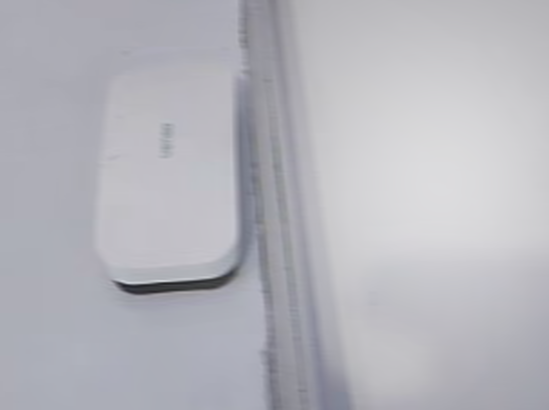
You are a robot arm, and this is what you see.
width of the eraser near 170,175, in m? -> ~0.064 meters
